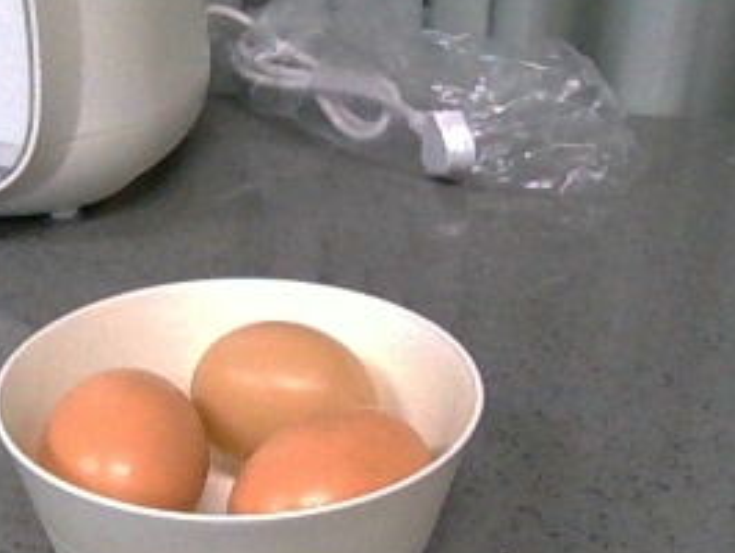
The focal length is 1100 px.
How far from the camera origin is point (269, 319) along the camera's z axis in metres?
0.317

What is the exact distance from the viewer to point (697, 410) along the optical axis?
0.359m

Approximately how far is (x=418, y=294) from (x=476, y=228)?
8.2cm

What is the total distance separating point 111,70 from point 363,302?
19.9 centimetres

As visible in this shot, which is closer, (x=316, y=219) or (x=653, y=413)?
(x=653, y=413)

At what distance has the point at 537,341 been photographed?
0.403 metres

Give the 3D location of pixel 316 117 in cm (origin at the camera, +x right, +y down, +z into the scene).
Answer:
(-2.9, -8.6, 62.3)

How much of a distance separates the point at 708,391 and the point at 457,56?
0.800 feet

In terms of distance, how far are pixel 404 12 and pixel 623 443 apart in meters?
0.355

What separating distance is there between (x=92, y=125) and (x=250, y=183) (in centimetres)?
11.2

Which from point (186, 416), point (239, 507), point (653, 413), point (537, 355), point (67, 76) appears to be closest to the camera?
point (239, 507)

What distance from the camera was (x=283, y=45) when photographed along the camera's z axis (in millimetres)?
667

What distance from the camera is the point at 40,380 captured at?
27.6 cm

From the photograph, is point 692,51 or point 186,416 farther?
point 692,51

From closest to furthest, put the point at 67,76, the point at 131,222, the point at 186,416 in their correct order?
the point at 186,416 < the point at 67,76 < the point at 131,222

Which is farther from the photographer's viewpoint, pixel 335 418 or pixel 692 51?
pixel 692 51

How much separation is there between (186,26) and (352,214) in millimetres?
117

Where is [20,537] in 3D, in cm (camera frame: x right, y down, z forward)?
(-9.2, 6.9, 28.2)

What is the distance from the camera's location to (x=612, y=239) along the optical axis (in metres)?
0.501

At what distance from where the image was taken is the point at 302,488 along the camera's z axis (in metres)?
0.239

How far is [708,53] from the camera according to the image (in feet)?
2.334

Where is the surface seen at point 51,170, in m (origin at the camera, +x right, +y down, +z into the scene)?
(-0.130, -0.043, 0.454)

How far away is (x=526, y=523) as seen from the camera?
0.975ft
